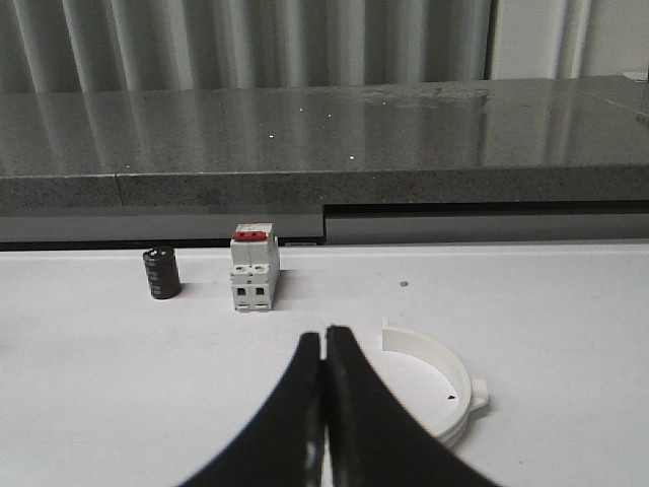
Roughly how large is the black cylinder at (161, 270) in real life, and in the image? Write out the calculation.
Real size ≈ 5.3 cm
Edges: (157, 247), (167, 298)
Size in the image = √((167 - 157)² + (298 - 247)²) = 52 px
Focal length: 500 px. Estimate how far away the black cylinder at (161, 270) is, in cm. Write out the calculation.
Depth = focal length × real size / size in the image = 500 × 5.3 / 52 = 51.0 cm
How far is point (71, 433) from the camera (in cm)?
35.0
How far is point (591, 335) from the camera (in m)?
0.427
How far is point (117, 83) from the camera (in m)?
1.143
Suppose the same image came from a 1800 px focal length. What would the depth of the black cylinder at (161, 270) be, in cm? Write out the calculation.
Depth = focal length × real size / size in the image = 1800 × 5.3 / 52 = 183.5 cm
